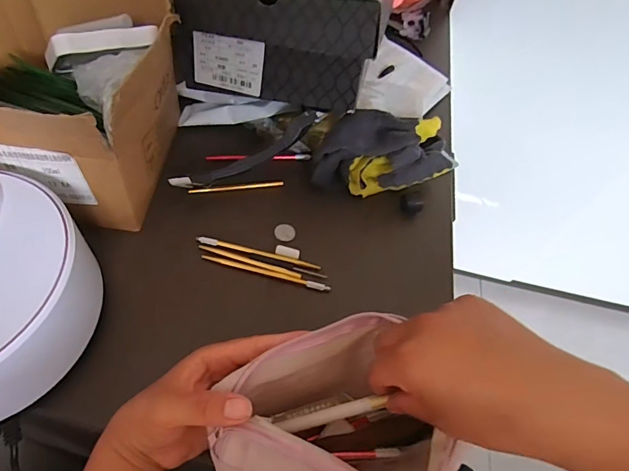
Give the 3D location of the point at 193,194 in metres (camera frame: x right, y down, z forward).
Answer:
(-0.138, -0.047, 0.458)

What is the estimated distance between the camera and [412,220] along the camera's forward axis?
1.588 feet

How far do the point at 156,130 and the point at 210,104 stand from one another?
0.488 ft

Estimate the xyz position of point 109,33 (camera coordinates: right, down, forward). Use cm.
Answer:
(-17.5, -17.2, 33.9)

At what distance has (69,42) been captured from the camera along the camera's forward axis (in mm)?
324

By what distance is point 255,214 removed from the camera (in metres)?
0.452

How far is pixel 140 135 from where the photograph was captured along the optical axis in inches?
14.64

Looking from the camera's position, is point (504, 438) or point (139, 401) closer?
point (504, 438)

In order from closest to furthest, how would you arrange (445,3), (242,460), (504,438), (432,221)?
(504,438), (242,460), (432,221), (445,3)

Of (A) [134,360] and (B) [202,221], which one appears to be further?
(B) [202,221]

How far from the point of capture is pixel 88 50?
0.333m

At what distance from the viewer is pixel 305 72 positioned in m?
0.448

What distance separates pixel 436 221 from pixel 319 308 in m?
0.171

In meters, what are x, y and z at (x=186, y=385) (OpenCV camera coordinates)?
(-0.087, 0.102, 0.268)

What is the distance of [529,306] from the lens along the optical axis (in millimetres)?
1396

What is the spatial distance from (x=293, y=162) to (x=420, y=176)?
148 millimetres

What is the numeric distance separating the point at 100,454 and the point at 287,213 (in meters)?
0.291

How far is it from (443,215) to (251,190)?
0.216 m

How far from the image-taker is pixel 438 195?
0.490m

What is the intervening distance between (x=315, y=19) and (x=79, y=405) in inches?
16.31

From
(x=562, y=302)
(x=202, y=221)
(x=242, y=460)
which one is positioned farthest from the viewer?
(x=562, y=302)

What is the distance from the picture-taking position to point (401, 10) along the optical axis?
0.716 m
